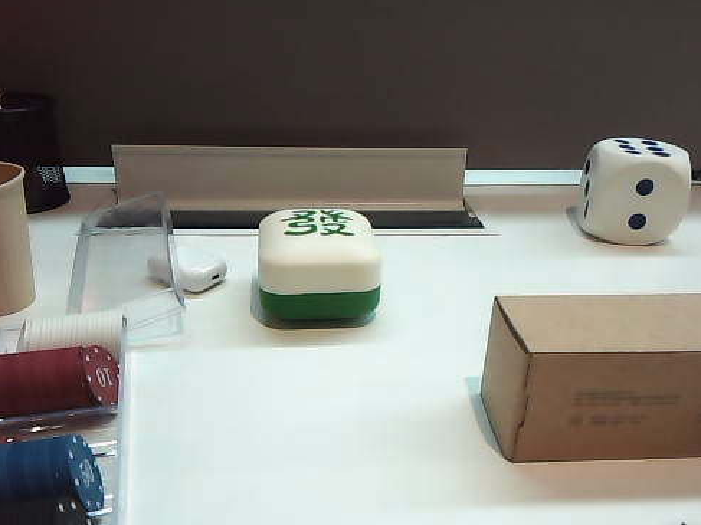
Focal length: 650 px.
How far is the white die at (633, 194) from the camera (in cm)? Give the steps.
Real size ≈ 10.0 cm
Edges: (626, 244), (643, 139)
Size in the image = √((643 - 626)² + (244 - 139)²) = 106 px
Depth = focal length · real size / size in the image = 650 · 10.0 / 106 = 61.3 cm
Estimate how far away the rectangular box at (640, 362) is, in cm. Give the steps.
Real size ≈ 8.8 cm
Edges: (640, 296), (642, 457)
Size in the image = √((642 - 640)² + (457 - 296)²) = 161 px
Depth = focal length · real size / size in the image = 650 · 8.8 / 161 = 35.5 cm
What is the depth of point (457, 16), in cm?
64.9
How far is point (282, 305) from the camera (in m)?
0.448
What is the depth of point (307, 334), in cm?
45.3
